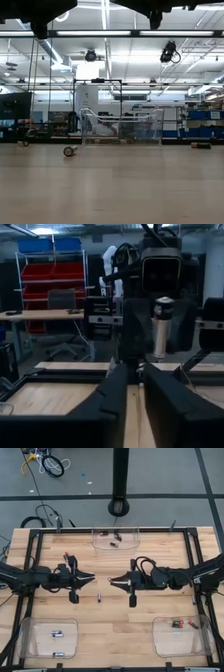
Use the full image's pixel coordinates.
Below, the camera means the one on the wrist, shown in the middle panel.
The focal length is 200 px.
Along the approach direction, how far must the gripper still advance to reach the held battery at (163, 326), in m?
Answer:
Estimated 0.063 meters.
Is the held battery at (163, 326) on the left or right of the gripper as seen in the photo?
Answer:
My answer: right.
